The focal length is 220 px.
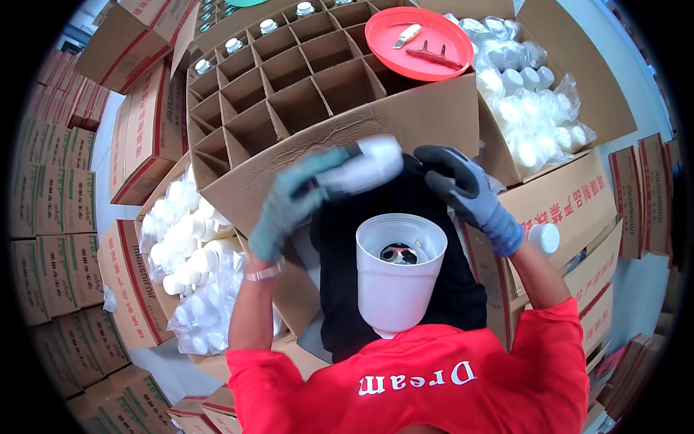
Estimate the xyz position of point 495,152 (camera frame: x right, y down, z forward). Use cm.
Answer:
(42.5, -18.4, 51.7)

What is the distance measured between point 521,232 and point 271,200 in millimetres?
330

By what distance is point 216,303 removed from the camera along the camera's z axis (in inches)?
22.70

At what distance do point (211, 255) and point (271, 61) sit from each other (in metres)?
0.603

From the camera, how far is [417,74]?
35.2cm

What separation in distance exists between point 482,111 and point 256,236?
65.6cm

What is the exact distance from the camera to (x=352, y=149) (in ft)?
0.853

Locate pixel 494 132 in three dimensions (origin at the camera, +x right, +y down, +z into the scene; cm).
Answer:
(41.6, -23.5, 49.4)

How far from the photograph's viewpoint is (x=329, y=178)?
25.8cm

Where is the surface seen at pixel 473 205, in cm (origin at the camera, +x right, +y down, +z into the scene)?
(15.1, -1.3, 23.6)

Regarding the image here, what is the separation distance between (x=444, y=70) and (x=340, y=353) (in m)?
0.668

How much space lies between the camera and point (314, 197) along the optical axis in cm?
25.0

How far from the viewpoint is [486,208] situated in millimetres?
234

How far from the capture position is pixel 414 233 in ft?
1.120

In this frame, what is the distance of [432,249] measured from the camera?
0.338 m

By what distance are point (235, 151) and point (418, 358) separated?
21.81 inches

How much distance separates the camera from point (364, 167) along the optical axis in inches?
10.39

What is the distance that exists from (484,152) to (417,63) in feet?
1.214
